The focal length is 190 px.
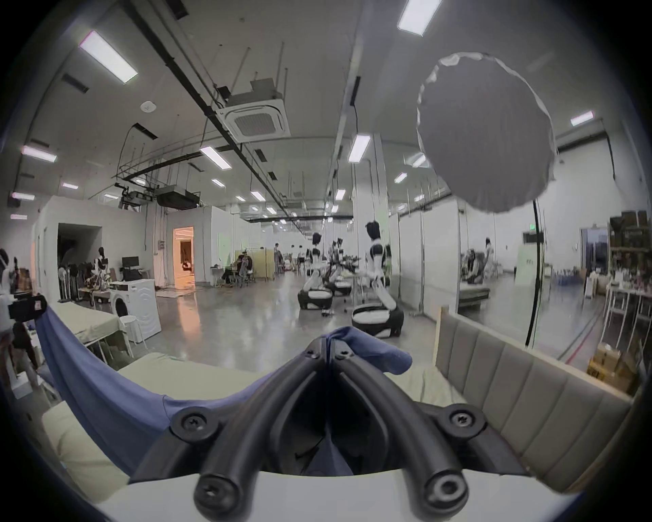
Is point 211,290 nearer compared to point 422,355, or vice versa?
point 422,355

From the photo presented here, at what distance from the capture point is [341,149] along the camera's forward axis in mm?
6401

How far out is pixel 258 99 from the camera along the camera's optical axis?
2035 mm

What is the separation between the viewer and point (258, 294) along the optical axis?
214.33 inches

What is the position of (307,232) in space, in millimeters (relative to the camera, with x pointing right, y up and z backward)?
(-809, 1242, -8242)

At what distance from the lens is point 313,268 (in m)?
3.925

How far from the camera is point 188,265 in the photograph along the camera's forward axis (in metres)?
6.683

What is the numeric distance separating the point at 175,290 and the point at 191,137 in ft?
17.167

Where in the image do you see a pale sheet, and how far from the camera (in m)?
(196,377), 0.819 m

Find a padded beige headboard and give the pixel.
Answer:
(522, 385)

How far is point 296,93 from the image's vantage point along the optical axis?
3.759 m

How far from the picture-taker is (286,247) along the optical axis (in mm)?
8088

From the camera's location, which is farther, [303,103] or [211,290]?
[211,290]

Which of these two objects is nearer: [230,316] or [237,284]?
[230,316]

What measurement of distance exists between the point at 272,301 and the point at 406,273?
3.233 m

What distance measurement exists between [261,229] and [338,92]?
6.085 meters

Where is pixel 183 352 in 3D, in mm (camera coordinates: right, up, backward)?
(-1754, -1126, -1786)

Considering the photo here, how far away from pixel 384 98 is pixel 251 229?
6.989 metres

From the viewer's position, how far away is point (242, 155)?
4092mm
